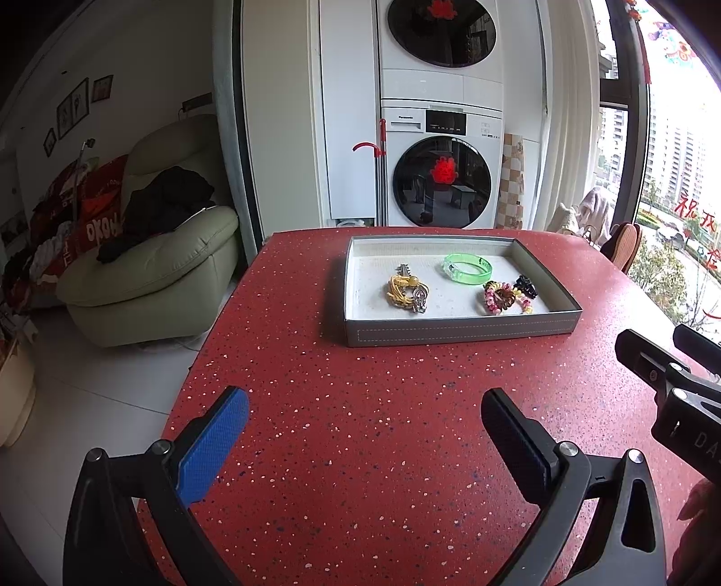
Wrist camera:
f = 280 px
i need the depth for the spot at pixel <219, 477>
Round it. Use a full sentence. In camera coordinates, the spot at pixel <219, 477> has a depth of 17 cm.
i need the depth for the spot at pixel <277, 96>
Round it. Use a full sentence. In camera coordinates, the spot at pixel <277, 96> has a depth of 75 cm.
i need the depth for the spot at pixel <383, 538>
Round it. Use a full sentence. In camera coordinates, the spot at pixel <383, 538> has a depth of 14 cm.
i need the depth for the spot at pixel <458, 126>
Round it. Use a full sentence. In camera coordinates, the spot at pixel <458, 126> has a depth of 103 cm.
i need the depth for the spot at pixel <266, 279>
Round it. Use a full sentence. In camera coordinates, the spot at pixel <266, 279> has a depth of 42 cm.
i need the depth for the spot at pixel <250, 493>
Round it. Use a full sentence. In camera coordinates, the spot at pixel <250, 493> has a depth of 17 cm.
